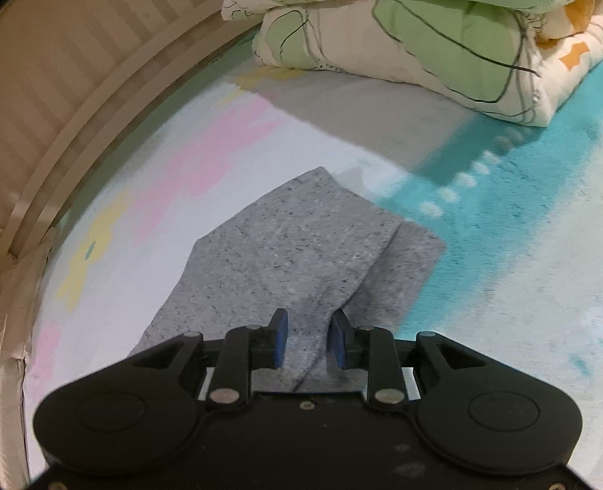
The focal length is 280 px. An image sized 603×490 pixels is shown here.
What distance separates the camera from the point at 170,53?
81.4 cm

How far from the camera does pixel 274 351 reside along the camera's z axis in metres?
0.092

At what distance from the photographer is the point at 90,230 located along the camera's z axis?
1.979 feet

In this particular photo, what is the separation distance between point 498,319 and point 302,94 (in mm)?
387

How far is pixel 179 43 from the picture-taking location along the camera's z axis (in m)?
0.805

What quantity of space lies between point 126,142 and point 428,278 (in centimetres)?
115.1

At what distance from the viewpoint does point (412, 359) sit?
0.283ft

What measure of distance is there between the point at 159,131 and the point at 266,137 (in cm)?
55.8

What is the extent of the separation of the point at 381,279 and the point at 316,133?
215 mm

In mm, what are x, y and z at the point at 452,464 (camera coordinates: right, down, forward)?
(26, 38, 34)

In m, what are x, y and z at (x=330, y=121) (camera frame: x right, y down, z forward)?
(0.026, -0.150, 0.304)

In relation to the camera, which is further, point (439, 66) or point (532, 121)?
point (439, 66)

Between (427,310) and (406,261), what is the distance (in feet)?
0.105

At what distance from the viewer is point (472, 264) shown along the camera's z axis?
15.3 centimetres

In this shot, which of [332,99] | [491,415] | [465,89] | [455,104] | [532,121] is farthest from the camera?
[332,99]

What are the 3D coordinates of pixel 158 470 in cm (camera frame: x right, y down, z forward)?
(-2.6, 3.8, 3.2)

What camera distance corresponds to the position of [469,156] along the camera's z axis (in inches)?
7.59

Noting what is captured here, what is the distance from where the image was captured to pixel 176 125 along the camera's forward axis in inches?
25.17

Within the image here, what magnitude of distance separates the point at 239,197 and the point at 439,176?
8.21 inches

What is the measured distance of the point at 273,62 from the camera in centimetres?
45.3

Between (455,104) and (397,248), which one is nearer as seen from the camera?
(397,248)

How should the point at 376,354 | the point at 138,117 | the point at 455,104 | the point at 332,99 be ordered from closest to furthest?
1. the point at 376,354
2. the point at 455,104
3. the point at 332,99
4. the point at 138,117

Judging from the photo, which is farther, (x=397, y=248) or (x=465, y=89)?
(x=465, y=89)
